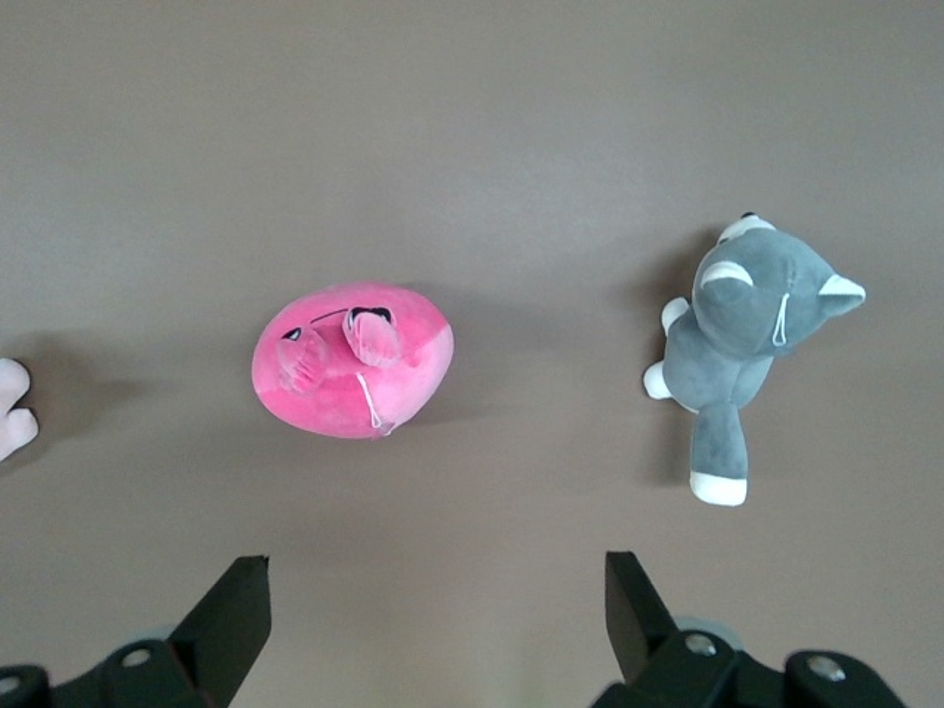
> Work out the camera-relative left/right, up/down and forward/back move that takes the husky at (745, 356) to the spot where the pale plush at (9, 401) is. I need it in centimetres.
Left: 73.1 centimetres, down: 4.8 centimetres and forward: 7.4 centimetres.
> which way does the husky need to move to get to the pink toy? left or right?
Left.
> Is the width of the pink toy too great for fingers that open to 7 centimetres?
Yes.
